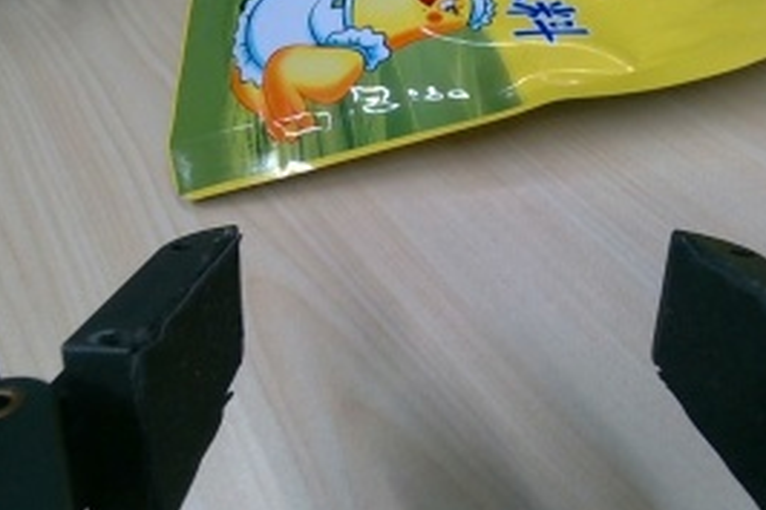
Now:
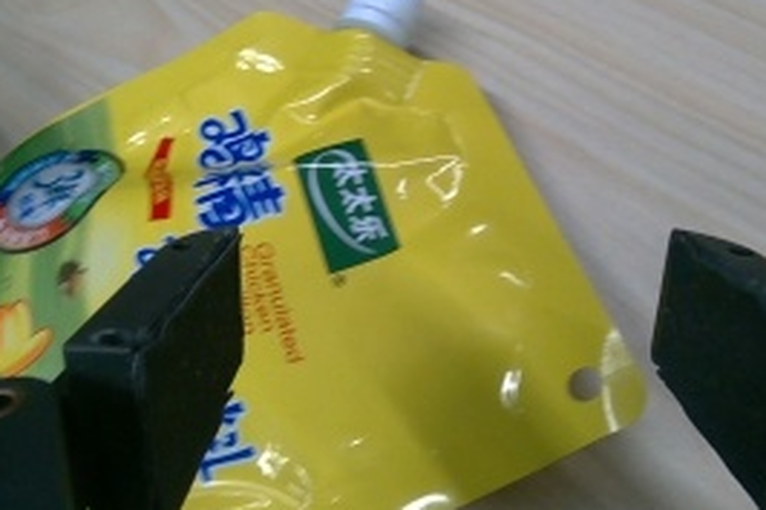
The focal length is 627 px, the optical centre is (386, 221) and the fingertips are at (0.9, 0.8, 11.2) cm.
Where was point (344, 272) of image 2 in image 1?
out of view
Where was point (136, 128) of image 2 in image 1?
out of view
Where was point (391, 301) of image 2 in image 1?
out of view
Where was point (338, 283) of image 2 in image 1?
out of view
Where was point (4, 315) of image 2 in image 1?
out of view
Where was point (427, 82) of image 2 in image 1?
out of view
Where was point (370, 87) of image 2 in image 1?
out of view
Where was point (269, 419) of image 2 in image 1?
[597, 18]
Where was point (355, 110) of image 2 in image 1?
out of view
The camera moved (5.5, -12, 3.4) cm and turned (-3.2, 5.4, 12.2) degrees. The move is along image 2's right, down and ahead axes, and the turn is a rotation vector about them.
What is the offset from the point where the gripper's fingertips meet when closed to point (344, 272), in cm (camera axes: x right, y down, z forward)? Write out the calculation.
Match in image 1: out of view, so can't triangulate
Depth by eye ≈ 15.3 cm
Right of the camera = (x - centre x) * depth / focal length = (344 - 386) * 15.3 / 627 = -1.0 cm
Down from the camera = (y - centre y) * depth / focal length = (272 - 221) * 15.3 / 627 = 1.2 cm
From the fingertips = (right, down, depth) - fingertips = (-1.0, 1.2, 15.3) - (0.9, 0.8, 11.2) = (-1.9, 0.4, 4.1) cm
Between the fingers? no
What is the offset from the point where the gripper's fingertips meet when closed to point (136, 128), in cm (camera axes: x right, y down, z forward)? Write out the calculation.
Match in image 1: out of view, so can't triangulate
Depth by eye ≈ 18.8 cm
Right of the camera = (x - centre x) * depth / focal length = (136 - 386) * 18.8 / 627 = -7.5 cm
Down from the camera = (y - centre y) * depth / focal length = (128 - 221) * 18.8 / 627 = -2.8 cm
From the fingertips = (right, down, depth) - fingertips = (-7.5, -2.8, 18.8) - (0.9, 0.8, 11.2) = (-8.4, -3.6, 7.6) cm
Between the fingers? no
